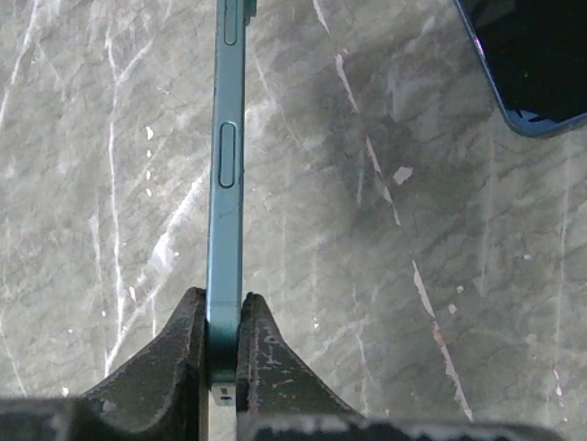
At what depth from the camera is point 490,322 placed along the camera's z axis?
0.23 meters

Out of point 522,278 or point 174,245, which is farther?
point 174,245

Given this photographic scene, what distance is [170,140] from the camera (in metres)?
0.28

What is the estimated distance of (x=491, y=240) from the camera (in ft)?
0.77

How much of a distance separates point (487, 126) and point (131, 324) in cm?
19.1

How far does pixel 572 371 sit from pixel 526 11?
0.14 meters

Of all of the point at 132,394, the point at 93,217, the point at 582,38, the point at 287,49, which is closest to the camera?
the point at 132,394

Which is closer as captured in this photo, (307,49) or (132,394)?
(132,394)

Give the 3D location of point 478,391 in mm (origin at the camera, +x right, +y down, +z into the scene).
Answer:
(75, 70, 231)

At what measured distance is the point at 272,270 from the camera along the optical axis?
0.26 metres

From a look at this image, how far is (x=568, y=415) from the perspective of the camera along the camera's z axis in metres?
0.22

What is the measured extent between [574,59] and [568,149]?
3.5 centimetres

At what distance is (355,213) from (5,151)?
8.01 inches

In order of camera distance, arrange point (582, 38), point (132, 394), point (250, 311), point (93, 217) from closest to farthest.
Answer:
point (132, 394) → point (250, 311) → point (582, 38) → point (93, 217)

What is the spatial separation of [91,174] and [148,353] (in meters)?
0.22

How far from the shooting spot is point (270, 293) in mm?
259

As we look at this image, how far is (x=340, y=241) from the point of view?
0.827ft

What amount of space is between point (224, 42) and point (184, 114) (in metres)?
0.14

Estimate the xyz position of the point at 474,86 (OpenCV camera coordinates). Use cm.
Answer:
(7.6, -5.6, 24.1)

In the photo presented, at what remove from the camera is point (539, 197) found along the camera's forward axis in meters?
0.23

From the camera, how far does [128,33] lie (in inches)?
11.48

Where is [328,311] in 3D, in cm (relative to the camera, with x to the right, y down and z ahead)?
(1.5, 4.1, 25.1)
